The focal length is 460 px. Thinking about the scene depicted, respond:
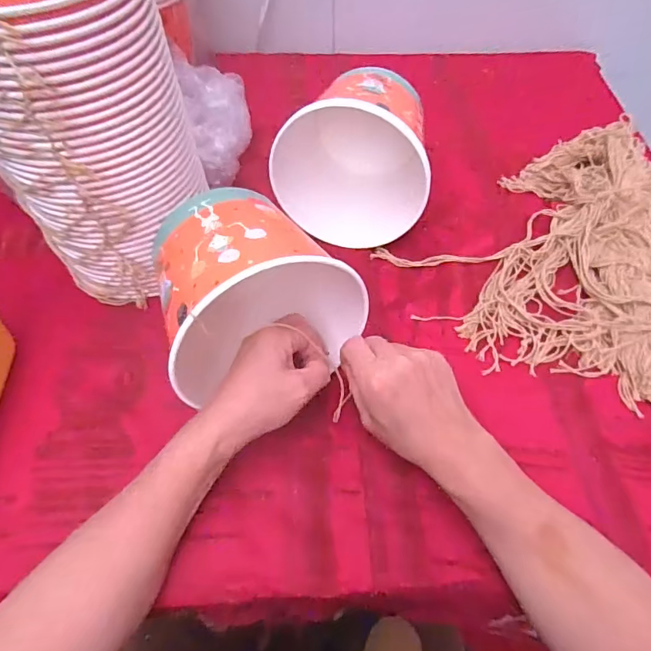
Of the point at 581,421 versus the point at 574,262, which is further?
the point at 574,262

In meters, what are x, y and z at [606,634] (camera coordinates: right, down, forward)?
(0.170, 0.186, 0.286)

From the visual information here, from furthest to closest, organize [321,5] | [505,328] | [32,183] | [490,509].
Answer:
[321,5]
[505,328]
[32,183]
[490,509]

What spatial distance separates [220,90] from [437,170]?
0.285 m

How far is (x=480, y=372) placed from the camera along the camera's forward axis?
0.434 meters

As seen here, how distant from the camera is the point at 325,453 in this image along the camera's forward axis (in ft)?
1.295

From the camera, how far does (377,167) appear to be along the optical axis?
21.40 inches

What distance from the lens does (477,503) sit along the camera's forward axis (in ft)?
1.060

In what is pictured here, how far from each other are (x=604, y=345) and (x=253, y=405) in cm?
33.6

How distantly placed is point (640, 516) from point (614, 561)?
0.085 m

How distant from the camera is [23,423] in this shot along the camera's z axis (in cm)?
40.0

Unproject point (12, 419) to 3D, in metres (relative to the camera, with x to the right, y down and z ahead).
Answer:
(-0.273, 0.082, 0.404)

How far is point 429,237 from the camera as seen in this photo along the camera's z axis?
0.520 meters

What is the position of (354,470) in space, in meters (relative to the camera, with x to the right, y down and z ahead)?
(0.024, 0.120, 0.385)

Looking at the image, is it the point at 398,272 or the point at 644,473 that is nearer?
the point at 644,473

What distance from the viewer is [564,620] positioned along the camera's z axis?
29.7 centimetres

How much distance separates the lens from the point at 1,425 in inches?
15.91

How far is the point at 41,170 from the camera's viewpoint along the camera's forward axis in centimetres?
34.7

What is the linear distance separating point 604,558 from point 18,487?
43.6cm

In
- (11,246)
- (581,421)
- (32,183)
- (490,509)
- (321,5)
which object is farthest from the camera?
(321,5)

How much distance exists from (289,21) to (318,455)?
712 millimetres

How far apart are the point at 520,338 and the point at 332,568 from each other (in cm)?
27.1

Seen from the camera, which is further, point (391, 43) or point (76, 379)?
point (391, 43)
